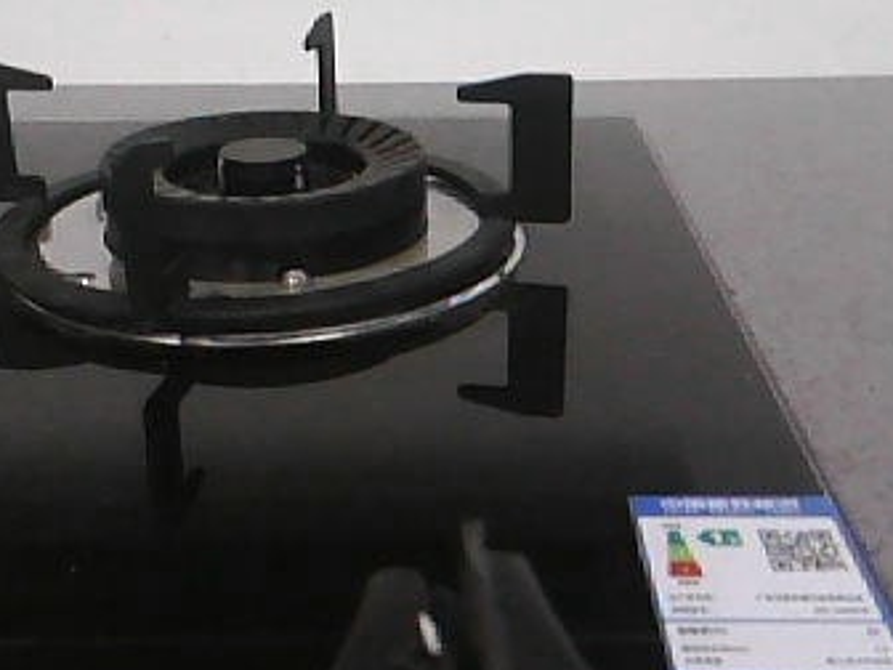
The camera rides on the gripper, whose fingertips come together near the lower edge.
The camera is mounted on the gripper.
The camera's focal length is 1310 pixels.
Q: Is the energy-label sticker on the gripper's right or left side? Answer in a sentence.
A: The lateral correction needed for the energy-label sticker is to the right.
Q: How far away from the viewer does the energy-label sticker sit? I need it in m. Answer in a sentence.
A: The estimated depth of the energy-label sticker from the camera is 0.266 meters.
